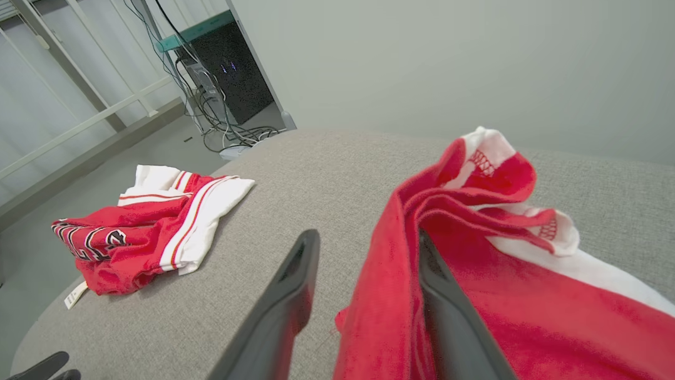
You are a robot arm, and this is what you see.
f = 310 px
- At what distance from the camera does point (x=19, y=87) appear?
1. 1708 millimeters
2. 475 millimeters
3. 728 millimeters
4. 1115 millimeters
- 1. 1708 millimeters
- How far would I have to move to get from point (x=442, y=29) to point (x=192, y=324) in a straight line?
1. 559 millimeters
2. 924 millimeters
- 1. 559 millimeters
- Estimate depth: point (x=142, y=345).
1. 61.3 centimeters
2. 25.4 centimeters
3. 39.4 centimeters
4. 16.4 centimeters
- 2. 25.4 centimeters
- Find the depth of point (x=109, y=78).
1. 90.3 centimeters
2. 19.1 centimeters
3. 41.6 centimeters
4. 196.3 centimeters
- 4. 196.3 centimeters
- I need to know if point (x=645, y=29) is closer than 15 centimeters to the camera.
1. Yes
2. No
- 2. No
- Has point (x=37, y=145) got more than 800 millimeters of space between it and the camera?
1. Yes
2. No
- 1. Yes
